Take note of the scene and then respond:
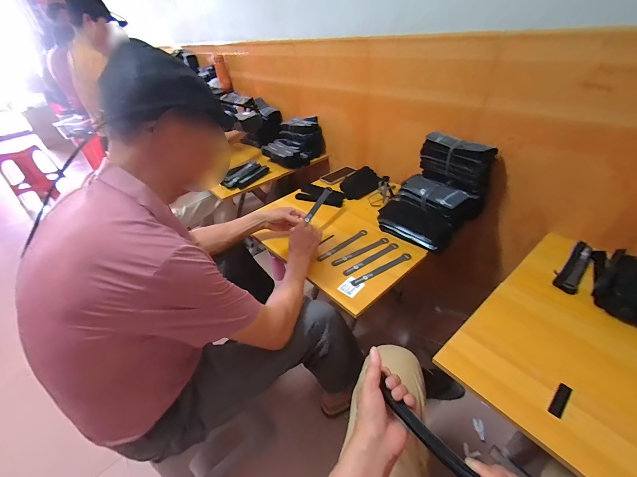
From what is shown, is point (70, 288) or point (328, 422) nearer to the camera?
point (70, 288)

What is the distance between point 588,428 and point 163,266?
72.4cm

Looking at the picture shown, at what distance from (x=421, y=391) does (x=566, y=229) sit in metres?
0.84

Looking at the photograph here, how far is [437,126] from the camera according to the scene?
1.22 meters

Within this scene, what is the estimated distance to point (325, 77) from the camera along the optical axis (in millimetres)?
1389

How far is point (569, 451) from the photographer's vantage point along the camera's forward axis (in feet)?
1.46

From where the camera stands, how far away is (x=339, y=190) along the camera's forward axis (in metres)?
1.17

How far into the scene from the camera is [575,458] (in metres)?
0.44

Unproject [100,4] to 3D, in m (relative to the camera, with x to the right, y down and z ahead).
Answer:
(-1.239, -1.330, 1.622)

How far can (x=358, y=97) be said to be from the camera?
1286 millimetres

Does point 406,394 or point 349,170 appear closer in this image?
point 406,394

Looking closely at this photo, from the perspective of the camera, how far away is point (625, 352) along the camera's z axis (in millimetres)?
569

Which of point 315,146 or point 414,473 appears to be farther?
point 315,146

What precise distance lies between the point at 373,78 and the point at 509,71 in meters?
0.51

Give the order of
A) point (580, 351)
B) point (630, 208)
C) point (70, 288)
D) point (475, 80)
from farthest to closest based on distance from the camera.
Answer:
1. point (475, 80)
2. point (630, 208)
3. point (580, 351)
4. point (70, 288)

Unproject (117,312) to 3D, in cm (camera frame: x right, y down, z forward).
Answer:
(-30.4, 11.2, 43.2)

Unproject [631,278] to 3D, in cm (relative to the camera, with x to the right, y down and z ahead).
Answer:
(69.5, 9.0, 63.7)

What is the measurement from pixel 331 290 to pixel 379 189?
514mm

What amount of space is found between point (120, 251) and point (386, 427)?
45.1cm

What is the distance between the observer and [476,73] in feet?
2.97

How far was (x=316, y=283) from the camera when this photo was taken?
0.77m

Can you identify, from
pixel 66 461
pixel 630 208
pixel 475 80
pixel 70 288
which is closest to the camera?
pixel 70 288

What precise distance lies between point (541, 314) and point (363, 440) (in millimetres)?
541
